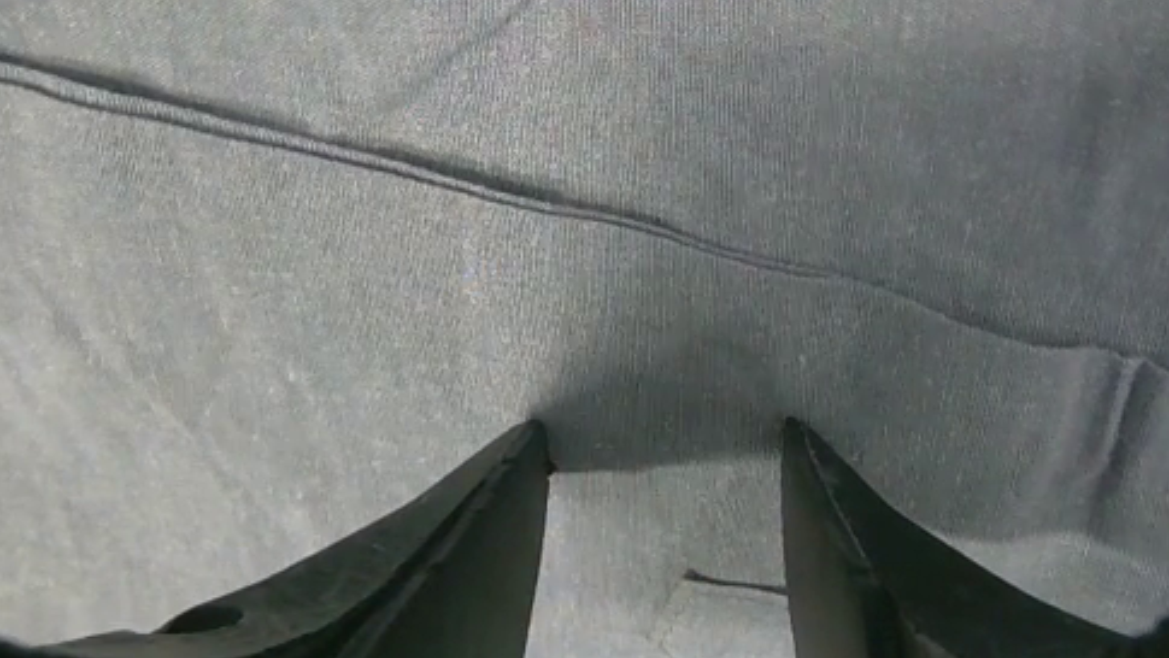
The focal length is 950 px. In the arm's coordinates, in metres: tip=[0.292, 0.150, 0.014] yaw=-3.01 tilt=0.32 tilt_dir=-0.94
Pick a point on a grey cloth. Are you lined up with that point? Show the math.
Grey cloth: at (972, 116)
Where the gripper would land: (663, 437)
Error right in the picture ≈ 0.040 m
Error up in the picture ≈ 0.055 m
Picture right, in the arm's axes = (cos(yaw), sin(yaw)) = (cos(-3.01), sin(-3.01)) = (-0.991, -0.131)
Picture up, in the arm's axes = (-sin(yaw), cos(yaw)) = (0.131, -0.991)
Move = error right * picture right + error up * picture up = 0.040 * (-0.991, -0.131) + 0.055 * (0.131, -0.991) = (-0.032, -0.060) m
Goal = tip + move = (0.292, 0.150) + (-0.032, -0.060) = (0.260, 0.090) m
Distance to move = sqrt((-0.032)^2 + (-0.060)^2) = 0.068 m
Lined up (within 0.02 m)? 0.068 >= 0.02, so no
